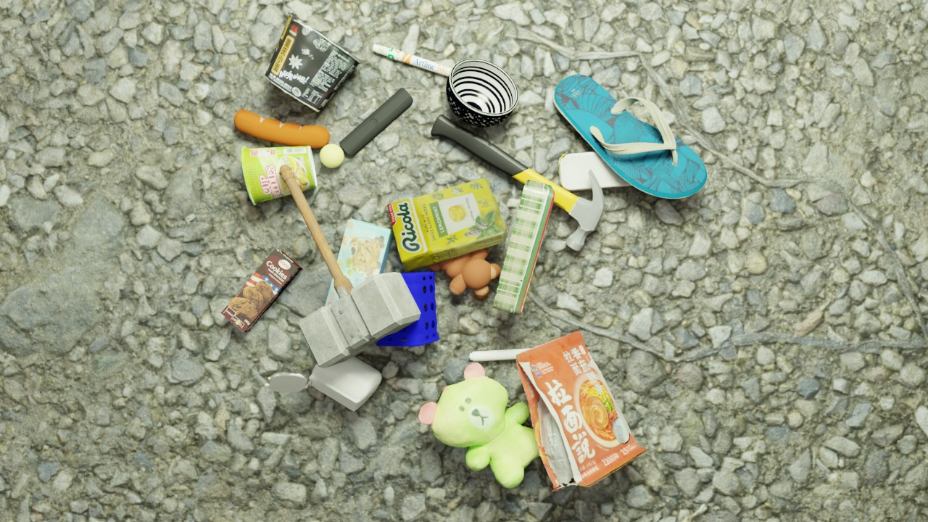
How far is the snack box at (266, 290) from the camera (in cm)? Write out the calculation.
Edges: (289, 256), (231, 323)
True size ≈ 14.8 cm
Apparent size = sqrt((289 - 231)^2 + (323 - 256)^2) = 89 px
Focal length ≈ 670 px
Depth = focal length * true size / apparent size = 670 * 14.8 / 89 = 111.4 cm
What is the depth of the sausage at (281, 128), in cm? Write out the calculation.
Edges: (233, 121), (329, 140)
True size ≈ 16.5 cm
Apparent size = sqrt((329 - 233)^2 + (140 - 121)^2) = 98 px
Depth = focal length * true size / apparent size = 670 * 16.5 / 98 = 112.8 cm
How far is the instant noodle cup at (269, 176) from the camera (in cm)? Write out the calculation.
Edges: (243, 174), (316, 174)
True size ≈ 12.1 cm
Apparent size = 316 - 243 = 73 px
Depth = focal length * true size / apparent size = 670 * 12.1 / 73 = 111.1 cm
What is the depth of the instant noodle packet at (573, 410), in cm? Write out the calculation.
Edges: (546, 342), (600, 480)
True size ≈ 23.8 cm
Apparent size = sqrt((600 - 546)^2 + (480 - 342)^2) = 148 px
Depth = focal length * true size / apparent size = 670 * 23.8 / 148 = 107.7 cm
